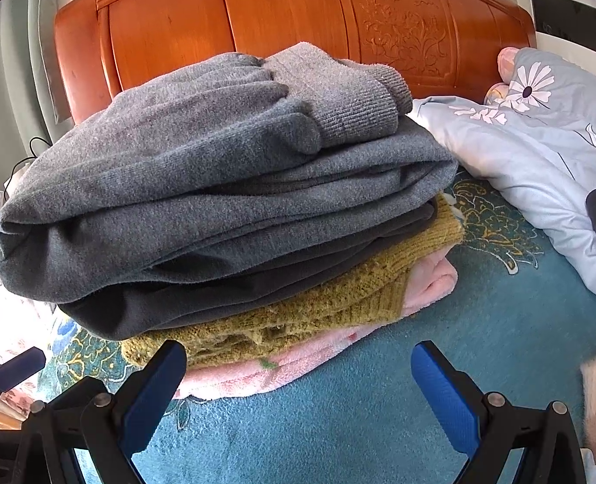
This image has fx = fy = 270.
Input: Along the viewing direction, how far away is the surface at (95,369) in metres? Round it.
Output: 0.19
Input: distance from camera to the surface at (395,80) in metres? Round it.
Output: 0.11
Input: Along the viewing direction, how far away is the surface at (244,427) in metres? Round it.
Output: 0.16
Input: farther from camera: the surface at (131,226) or the surface at (473,282)?
Output: surface at (473,282)
Input: Is the gap between the camera and the surface at (431,154) smaller than 0.06 m?
Output: no
Input: Is the surface at (279,127) nearer than 0.045 m to the camera or not?
Output: no
Input: Report the point-to-point distance between the surface at (395,80) and the surface at (431,154). Measure in metres. Round it.
Output: 0.04
